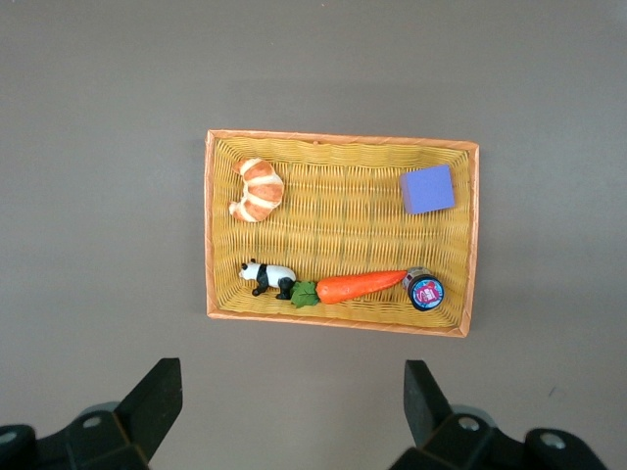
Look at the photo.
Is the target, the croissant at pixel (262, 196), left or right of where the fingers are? Left.
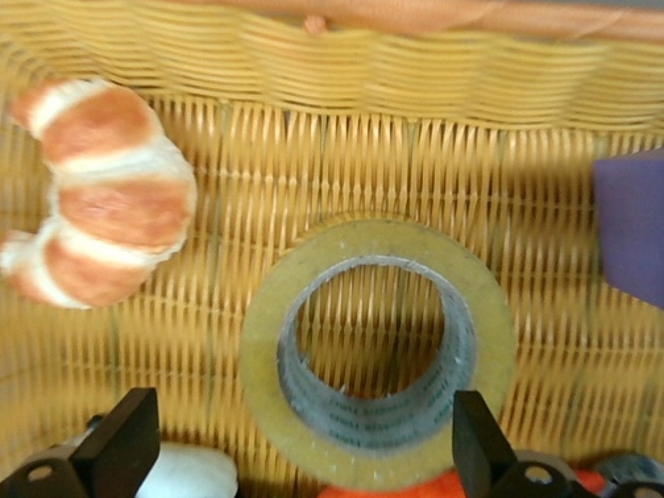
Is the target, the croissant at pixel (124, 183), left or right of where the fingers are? Left.
